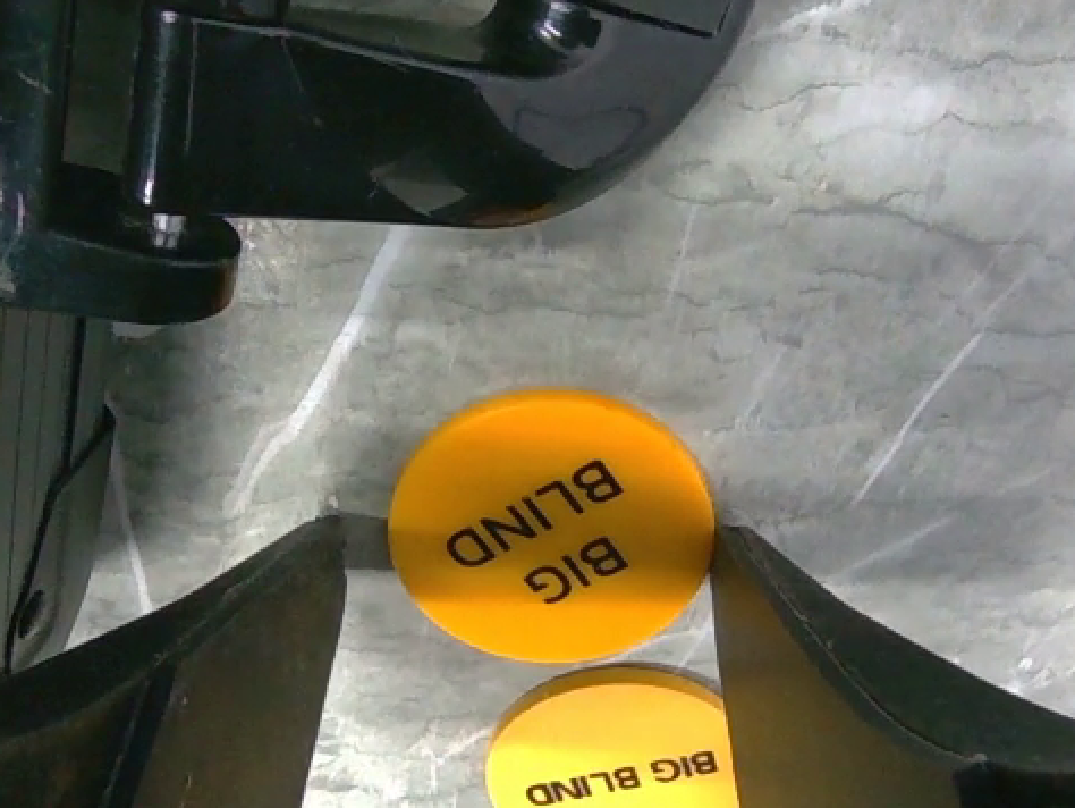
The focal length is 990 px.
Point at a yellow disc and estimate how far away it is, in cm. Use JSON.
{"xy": [552, 514], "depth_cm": 14.6}
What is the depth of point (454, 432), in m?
0.140
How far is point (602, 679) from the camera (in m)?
0.164
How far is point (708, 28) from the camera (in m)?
0.097
